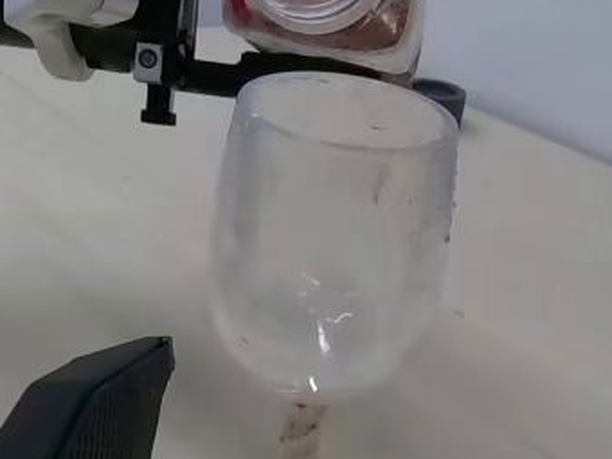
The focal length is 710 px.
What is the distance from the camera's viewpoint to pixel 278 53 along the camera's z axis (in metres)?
0.24

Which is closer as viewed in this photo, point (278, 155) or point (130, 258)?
point (278, 155)

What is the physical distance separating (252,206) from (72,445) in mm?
126

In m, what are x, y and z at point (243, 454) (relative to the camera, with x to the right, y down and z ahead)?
(-0.028, 0.102, 0.313)

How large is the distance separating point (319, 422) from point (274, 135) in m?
0.12

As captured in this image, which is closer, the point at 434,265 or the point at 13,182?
the point at 434,265

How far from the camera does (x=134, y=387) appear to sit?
0.09 meters

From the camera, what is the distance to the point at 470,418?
1.143 feet

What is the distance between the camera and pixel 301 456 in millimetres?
263

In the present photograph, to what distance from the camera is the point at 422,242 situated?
0.685 ft

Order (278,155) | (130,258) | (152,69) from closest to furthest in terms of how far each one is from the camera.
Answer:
(278,155)
(152,69)
(130,258)

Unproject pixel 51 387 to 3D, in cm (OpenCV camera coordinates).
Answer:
(-2.8, 1.8, 7.8)

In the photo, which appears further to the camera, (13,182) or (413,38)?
(13,182)

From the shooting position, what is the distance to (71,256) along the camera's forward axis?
1.459ft

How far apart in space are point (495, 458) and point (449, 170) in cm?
17.8

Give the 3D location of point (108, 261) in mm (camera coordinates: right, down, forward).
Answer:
(-121, 21, 443)

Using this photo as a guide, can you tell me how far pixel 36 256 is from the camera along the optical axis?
441mm

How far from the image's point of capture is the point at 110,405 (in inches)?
3.07

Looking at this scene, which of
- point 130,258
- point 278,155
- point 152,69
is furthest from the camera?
point 130,258

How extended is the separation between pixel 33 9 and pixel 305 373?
0.13 m

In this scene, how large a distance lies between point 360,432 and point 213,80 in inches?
6.90

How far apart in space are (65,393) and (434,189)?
0.14 metres

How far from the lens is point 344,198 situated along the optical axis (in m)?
0.19
